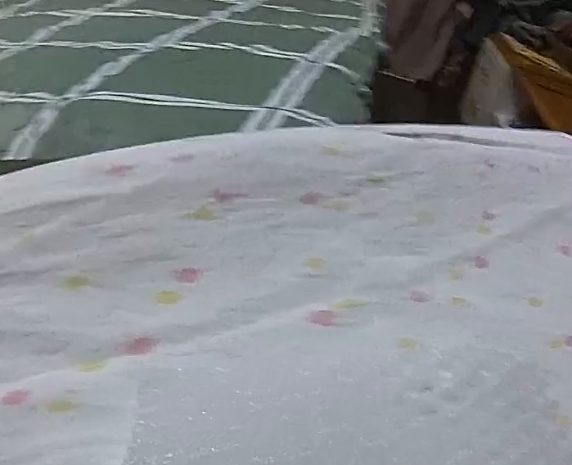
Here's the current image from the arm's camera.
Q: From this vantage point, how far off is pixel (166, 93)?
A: 75.5 cm
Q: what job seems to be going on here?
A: it looks like someone is laying out or ironing a piece of fabric, though no tool is in view.
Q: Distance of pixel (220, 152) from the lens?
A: 24.1 cm
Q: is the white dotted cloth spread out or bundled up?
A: spread out
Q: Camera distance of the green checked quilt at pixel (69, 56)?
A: 91.9 cm
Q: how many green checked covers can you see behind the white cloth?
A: just one
